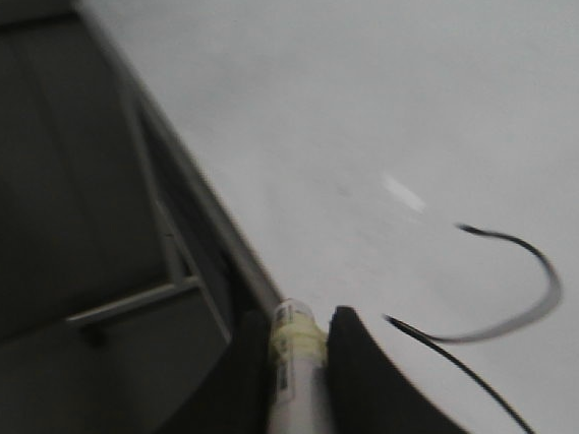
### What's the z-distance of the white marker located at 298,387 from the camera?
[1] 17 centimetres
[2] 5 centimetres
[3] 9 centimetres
3

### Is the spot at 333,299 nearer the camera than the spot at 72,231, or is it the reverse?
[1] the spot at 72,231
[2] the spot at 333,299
2

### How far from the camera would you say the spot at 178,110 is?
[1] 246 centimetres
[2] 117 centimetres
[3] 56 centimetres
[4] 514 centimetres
3

